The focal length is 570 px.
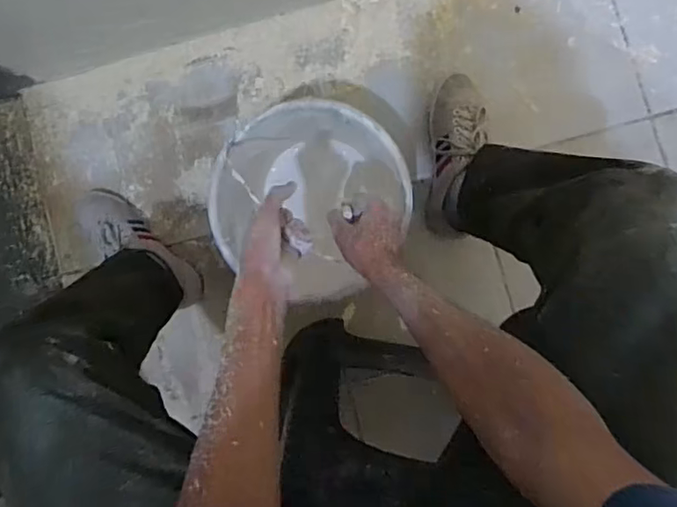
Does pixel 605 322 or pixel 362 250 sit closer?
pixel 605 322

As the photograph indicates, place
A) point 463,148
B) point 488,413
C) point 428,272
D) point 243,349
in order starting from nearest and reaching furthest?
point 488,413 → point 243,349 → point 463,148 → point 428,272

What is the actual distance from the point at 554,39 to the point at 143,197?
0.76 metres

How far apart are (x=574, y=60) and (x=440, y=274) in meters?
0.42

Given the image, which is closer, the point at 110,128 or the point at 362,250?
the point at 362,250

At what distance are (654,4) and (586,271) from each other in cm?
69.7

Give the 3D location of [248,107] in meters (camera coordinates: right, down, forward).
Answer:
(-0.162, -0.263, 0.982)

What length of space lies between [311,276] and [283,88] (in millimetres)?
333

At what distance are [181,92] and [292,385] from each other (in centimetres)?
54.5

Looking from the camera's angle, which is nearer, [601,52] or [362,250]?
[362,250]

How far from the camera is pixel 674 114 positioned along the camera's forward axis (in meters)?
0.94

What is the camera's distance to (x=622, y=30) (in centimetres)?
92.5

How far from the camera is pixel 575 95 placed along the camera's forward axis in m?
0.94

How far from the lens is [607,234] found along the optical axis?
0.48 metres

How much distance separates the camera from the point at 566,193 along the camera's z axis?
0.50 m

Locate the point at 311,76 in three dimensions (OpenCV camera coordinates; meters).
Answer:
(-0.048, -0.316, 0.970)

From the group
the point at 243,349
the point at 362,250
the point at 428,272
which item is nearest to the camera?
the point at 243,349

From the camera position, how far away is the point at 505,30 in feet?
3.08

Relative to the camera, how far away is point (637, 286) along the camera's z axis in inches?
17.91

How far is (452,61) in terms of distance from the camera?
0.95 metres

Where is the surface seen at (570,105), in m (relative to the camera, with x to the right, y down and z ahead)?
(0.387, -0.252, 0.945)

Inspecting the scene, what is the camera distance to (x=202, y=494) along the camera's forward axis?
1.434ft

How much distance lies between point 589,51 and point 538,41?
8.4 centimetres
